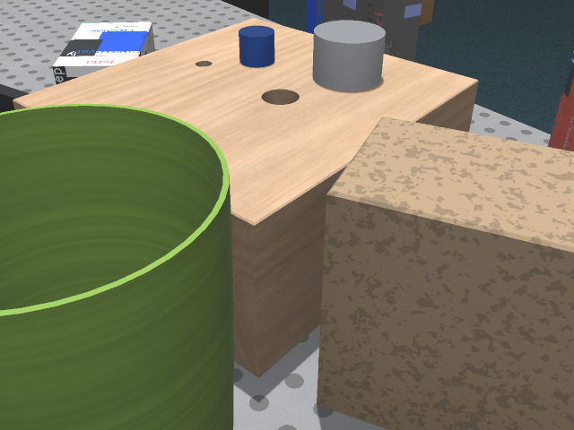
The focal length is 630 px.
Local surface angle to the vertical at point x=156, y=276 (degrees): 1
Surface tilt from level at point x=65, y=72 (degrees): 90
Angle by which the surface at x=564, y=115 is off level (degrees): 90
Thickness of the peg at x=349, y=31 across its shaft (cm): 3
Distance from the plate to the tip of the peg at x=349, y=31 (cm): 2
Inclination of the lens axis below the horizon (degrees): 35
